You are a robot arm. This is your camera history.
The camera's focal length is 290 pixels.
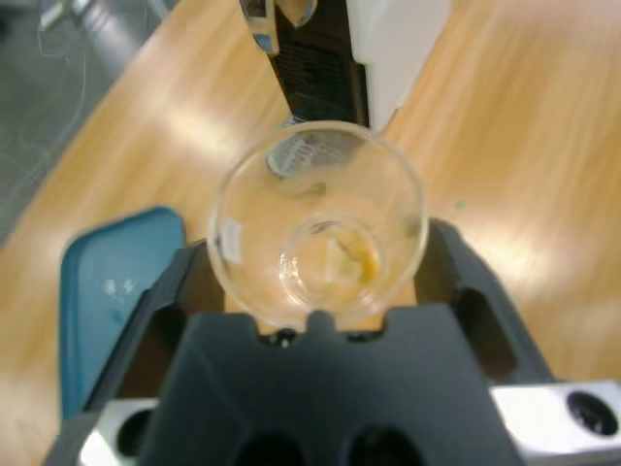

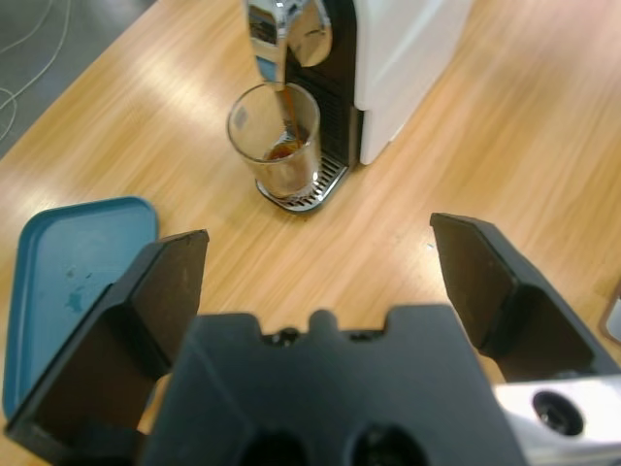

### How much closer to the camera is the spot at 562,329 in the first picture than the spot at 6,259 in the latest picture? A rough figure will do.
10 cm

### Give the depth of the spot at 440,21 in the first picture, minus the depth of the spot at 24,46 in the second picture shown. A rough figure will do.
-120 cm

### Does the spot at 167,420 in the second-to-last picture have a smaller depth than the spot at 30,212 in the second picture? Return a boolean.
True

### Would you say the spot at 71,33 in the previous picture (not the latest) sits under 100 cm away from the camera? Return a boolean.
False

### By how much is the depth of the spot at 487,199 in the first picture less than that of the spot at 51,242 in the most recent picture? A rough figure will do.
6 cm

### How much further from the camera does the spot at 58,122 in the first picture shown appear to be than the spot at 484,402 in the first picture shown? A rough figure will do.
161 cm

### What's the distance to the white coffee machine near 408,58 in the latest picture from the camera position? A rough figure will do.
22 cm

